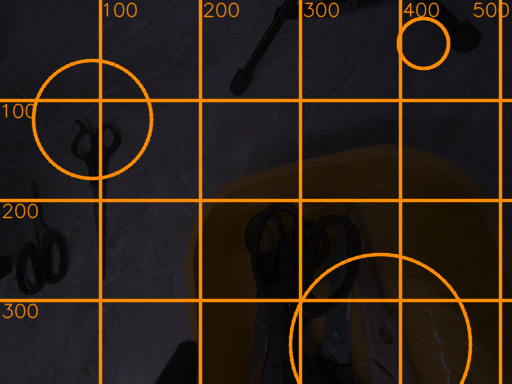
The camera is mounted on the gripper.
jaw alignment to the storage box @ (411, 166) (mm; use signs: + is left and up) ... -96, +48
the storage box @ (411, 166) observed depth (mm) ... 137
